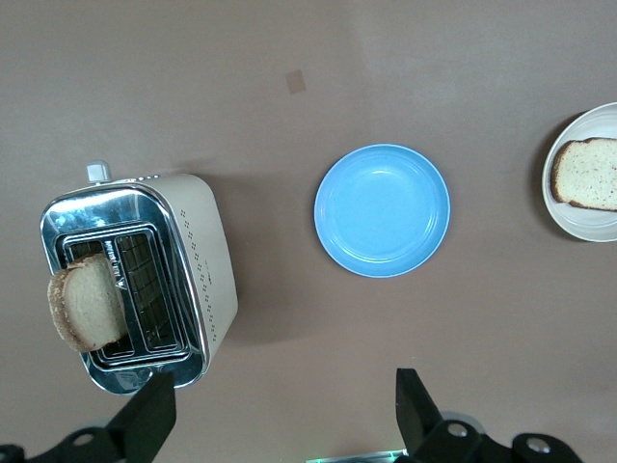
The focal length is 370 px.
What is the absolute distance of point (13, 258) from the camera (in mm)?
600

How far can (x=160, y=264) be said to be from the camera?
408mm

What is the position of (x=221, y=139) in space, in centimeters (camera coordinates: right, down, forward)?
(-13.4, -14.3, 55.3)

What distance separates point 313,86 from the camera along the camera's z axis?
0.534 metres

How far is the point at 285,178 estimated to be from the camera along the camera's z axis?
56.4 cm

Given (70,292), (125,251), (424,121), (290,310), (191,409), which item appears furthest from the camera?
(191,409)

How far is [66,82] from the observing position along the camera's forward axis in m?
0.540

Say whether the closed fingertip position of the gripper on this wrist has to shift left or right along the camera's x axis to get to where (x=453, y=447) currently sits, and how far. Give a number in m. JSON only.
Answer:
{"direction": "right", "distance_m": 0.047}

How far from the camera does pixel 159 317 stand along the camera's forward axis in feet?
1.502

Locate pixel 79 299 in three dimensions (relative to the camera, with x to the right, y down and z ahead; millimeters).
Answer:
(-242, 67, 387)

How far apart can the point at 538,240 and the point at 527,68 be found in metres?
0.253

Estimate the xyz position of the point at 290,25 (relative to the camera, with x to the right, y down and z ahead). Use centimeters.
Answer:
(-2.9, -29.2, 51.7)

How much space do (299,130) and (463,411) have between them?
1.799 feet

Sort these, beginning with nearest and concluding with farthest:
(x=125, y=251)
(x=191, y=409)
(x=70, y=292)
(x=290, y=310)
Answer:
(x=70, y=292) → (x=125, y=251) → (x=290, y=310) → (x=191, y=409)

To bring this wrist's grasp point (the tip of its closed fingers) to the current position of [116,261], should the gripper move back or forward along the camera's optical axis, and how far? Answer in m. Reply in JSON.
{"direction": "forward", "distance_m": 0.243}

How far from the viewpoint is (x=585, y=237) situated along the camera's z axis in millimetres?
554

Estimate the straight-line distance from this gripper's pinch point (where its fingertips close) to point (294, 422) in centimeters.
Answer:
56.5

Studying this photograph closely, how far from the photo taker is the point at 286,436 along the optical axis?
0.666 meters

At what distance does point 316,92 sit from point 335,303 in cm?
32.5

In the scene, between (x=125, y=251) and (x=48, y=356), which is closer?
(x=125, y=251)

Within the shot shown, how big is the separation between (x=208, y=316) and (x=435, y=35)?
48.4 centimetres

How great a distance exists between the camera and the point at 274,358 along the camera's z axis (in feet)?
2.071

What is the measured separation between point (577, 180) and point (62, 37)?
0.770m

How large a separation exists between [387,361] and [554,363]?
0.921 feet

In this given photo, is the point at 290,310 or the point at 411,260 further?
the point at 290,310

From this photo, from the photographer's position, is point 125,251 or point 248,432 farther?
point 248,432

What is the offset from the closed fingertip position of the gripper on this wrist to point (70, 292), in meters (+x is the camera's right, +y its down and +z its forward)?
(-0.236, -0.004, 0.215)
